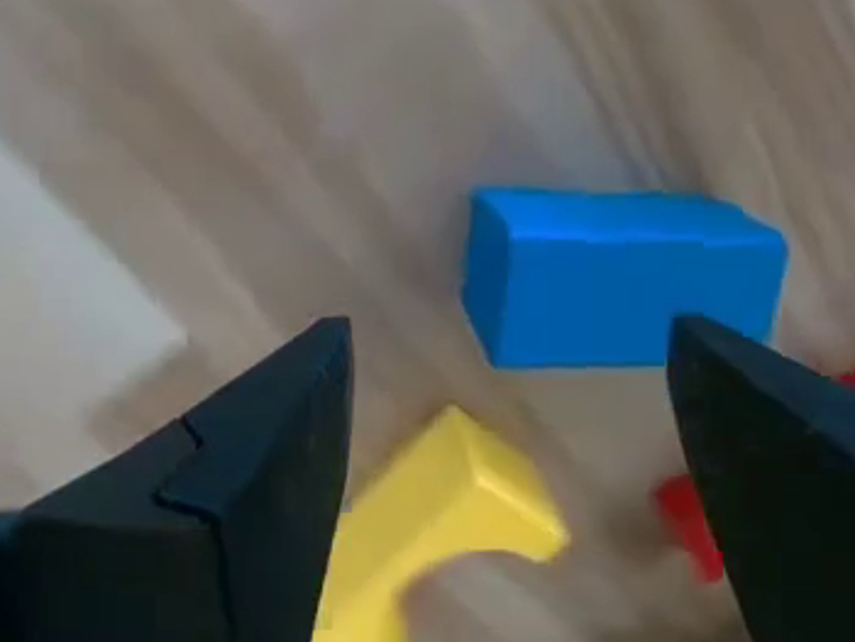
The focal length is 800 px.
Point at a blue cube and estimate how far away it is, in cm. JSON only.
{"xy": [589, 262], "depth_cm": 15.6}
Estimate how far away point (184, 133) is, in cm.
16.7
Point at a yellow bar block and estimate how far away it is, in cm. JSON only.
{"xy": [455, 504], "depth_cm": 17.4}
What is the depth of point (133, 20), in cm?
15.8
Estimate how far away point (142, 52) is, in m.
0.160
